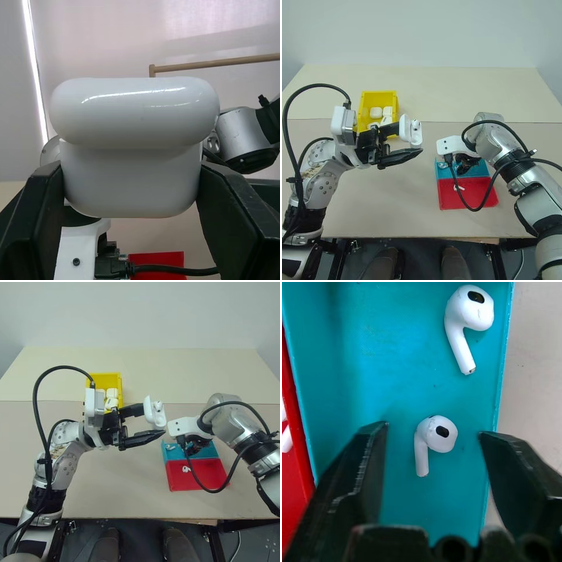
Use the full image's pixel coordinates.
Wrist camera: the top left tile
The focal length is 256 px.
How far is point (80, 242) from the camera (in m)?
0.197
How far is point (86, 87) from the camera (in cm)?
7.6
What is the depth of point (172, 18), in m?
0.894
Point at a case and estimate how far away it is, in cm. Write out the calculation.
Position in the image: (130, 167)
Edges: (60, 149), (201, 147)
Apparent size = sqrt((201 - 60)^2 + (149 - 147)^2) = 141 px
Actual size: about 4.8 cm
Depth = focal length * actual size / apparent size = 256 * 4.8 / 141 = 8.7 cm
